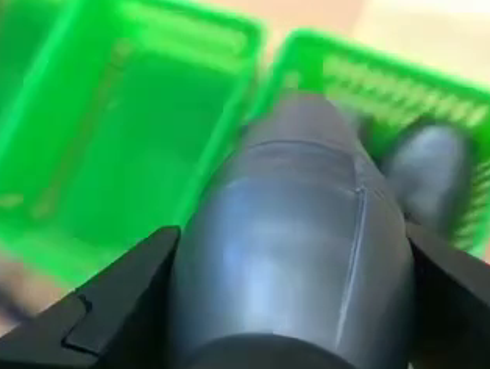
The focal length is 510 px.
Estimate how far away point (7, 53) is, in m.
0.349
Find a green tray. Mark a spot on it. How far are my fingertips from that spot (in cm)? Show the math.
Where the fingertips would meet: pixel (297, 255), depth: about 10.9 cm
Green tray: pixel (128, 113), depth: about 31.1 cm
Forward = object depth - fingertip depth = 31.1 - 10.9 = 20.2 cm
Right of the fingertips: about -8.4 cm
Down from the fingertips: about -5.2 cm
Distance = sqrt(forward^2 + right^2 + down^2) = sqrt(20.2^2 + (-8.4)^2 + (-5.2)^2) = 22.5 cm
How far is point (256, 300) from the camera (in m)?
0.069
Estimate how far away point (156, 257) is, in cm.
8.8
